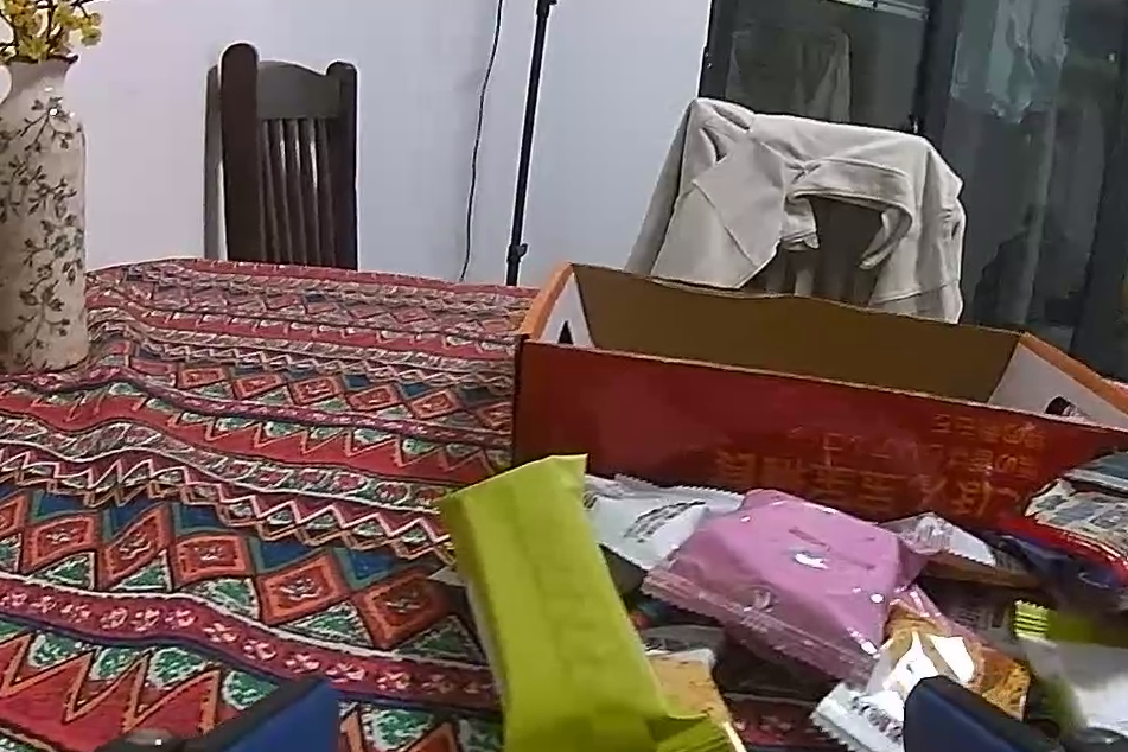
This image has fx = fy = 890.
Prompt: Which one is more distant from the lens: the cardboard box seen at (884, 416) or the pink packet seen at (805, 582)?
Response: the cardboard box

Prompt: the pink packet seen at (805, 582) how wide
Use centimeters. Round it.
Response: about 7 centimeters

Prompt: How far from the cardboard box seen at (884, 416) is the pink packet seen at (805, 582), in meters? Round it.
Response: about 0.13 meters

